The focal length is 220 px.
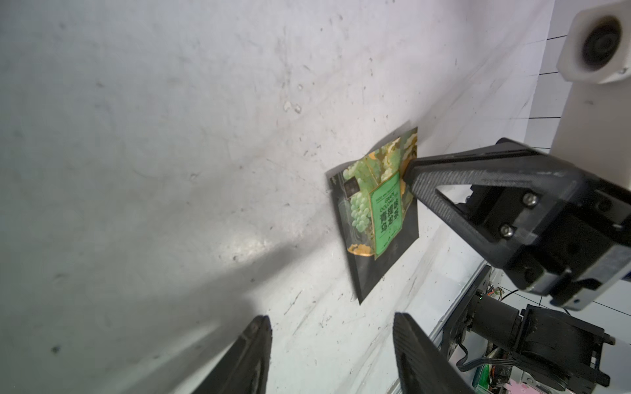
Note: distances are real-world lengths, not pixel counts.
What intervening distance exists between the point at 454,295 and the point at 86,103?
0.403 m

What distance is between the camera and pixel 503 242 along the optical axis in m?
0.121

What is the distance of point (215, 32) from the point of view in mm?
65

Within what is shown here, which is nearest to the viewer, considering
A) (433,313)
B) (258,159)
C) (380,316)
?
(258,159)

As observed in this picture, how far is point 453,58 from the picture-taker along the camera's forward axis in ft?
0.548

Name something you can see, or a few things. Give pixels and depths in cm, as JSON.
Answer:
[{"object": "sachet", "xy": [372, 219], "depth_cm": 13.7}]

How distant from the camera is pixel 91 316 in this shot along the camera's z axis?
0.062m

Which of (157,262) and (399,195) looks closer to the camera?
(157,262)

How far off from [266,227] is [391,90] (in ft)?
0.323

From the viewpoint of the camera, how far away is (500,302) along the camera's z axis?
14.50 inches

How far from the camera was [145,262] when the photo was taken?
67 mm

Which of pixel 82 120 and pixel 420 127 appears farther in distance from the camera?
pixel 420 127

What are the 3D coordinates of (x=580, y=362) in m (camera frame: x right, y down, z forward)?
(0.313, 0.190, 0.269)

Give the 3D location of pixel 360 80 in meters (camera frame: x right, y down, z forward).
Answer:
(0.017, -0.053, 0.108)

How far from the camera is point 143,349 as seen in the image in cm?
7.2

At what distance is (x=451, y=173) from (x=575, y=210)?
60 millimetres

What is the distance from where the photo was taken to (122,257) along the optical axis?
0.208 ft

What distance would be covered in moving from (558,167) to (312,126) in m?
0.121
